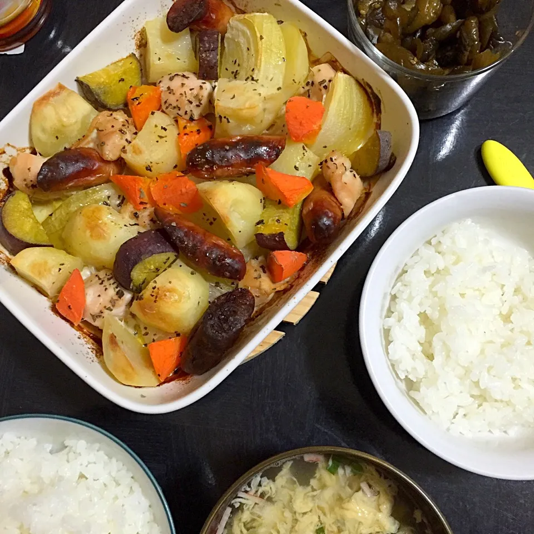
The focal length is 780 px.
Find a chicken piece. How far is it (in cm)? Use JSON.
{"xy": [342, 180], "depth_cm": 48.1}
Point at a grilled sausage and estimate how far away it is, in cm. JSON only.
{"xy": [233, 155], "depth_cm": 47.2}
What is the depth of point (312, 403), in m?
0.544
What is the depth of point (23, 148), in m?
0.517
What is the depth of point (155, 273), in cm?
48.6
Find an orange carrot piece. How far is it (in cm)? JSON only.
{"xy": [282, 186], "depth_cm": 47.8}
